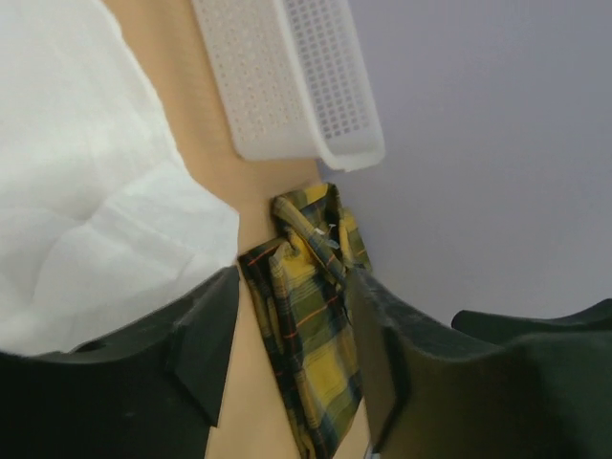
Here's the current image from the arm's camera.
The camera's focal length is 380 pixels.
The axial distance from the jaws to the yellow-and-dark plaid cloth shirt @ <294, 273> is 128 millimeters.
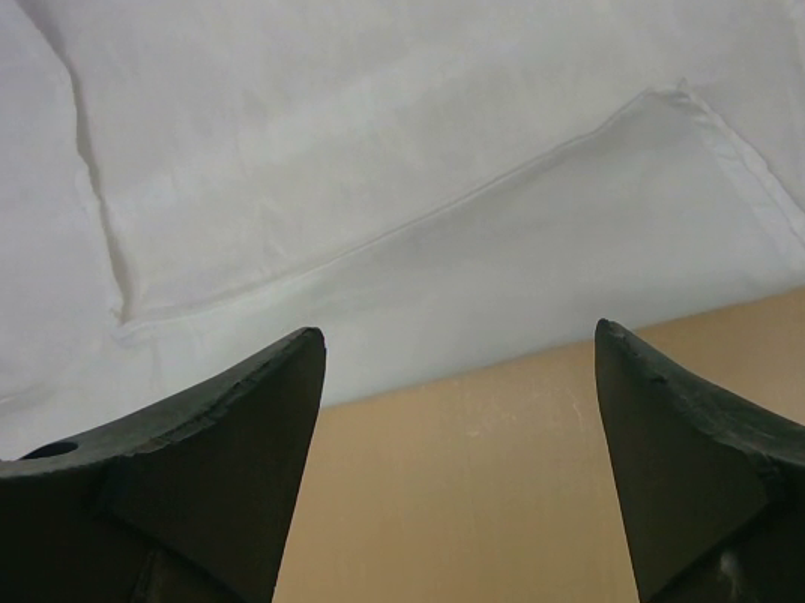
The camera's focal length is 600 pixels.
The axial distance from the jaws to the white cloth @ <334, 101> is 170 millimeters.
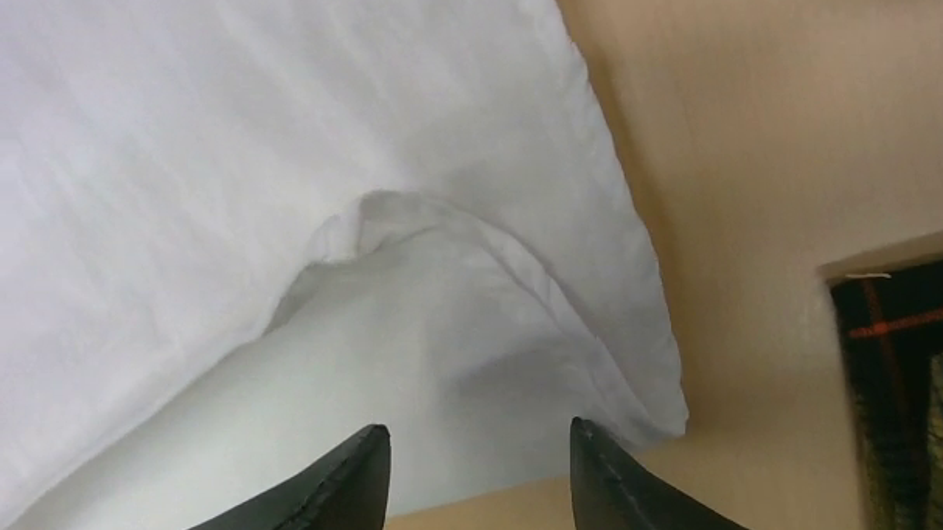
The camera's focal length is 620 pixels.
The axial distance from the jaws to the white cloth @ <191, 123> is 72 millimeters.
